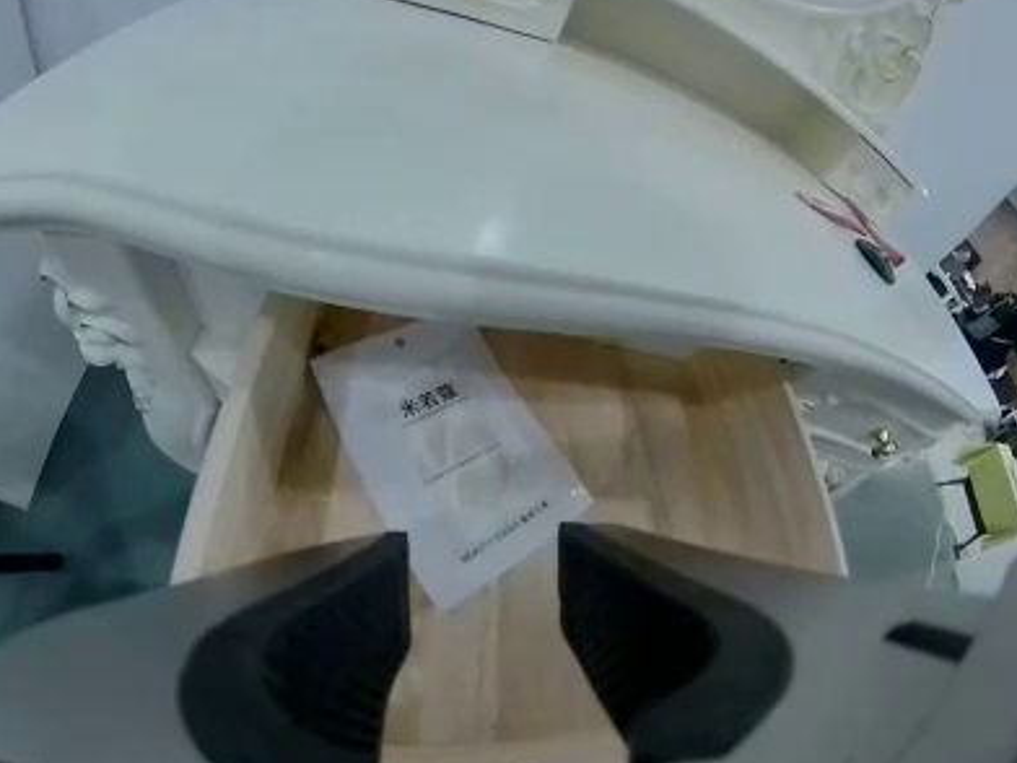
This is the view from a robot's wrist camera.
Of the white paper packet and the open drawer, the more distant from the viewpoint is the open drawer.
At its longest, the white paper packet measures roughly 6.2 inches.
